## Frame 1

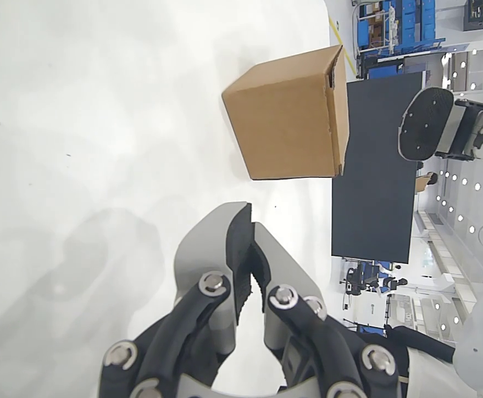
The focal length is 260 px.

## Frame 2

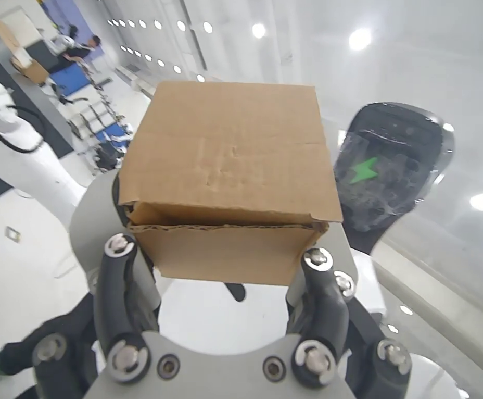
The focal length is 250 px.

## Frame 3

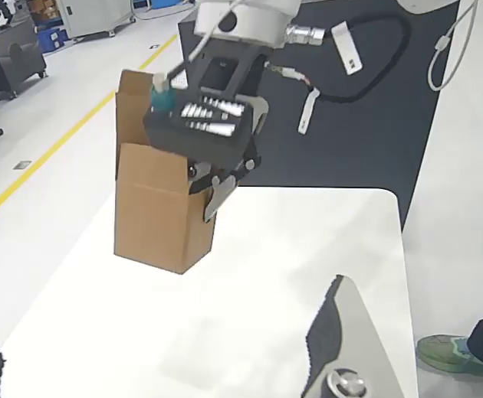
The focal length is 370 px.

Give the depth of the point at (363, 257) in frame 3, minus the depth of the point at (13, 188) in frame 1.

54.3cm

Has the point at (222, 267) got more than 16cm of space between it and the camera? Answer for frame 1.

nope

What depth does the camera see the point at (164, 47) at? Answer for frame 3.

452.1cm

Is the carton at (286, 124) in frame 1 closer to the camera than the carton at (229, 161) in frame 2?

nope

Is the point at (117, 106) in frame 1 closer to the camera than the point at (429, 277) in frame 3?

yep

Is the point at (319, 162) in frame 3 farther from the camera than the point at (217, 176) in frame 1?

yep

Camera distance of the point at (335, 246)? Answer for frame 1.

119.3cm

